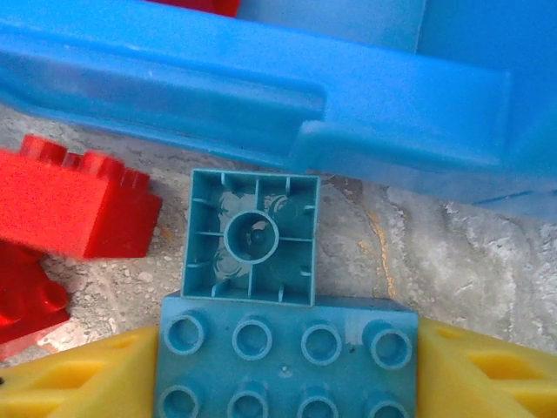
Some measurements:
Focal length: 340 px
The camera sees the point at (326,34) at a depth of 108 millimeters.
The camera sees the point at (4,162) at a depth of 77 millimeters.
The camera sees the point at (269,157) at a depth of 81 millimeters.
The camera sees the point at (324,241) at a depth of 104 millimeters.
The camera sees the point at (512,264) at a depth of 101 millimeters.
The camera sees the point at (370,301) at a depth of 94 millimeters.
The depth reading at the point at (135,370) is 76 millimeters.
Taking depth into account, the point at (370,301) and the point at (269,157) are 49 millimeters apart.
